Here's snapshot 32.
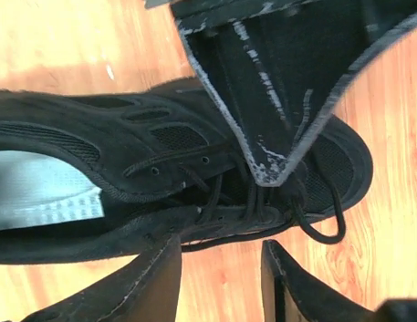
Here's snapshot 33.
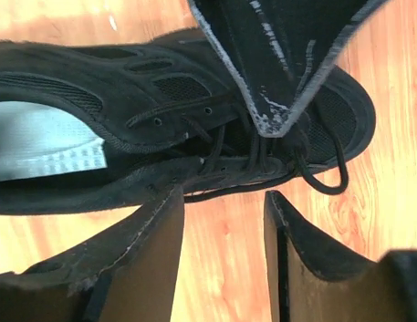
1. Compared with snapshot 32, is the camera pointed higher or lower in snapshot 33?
lower
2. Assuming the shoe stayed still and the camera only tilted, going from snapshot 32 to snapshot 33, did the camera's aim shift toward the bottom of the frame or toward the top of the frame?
toward the bottom of the frame
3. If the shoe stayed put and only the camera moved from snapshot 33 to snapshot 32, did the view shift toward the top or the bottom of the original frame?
the top
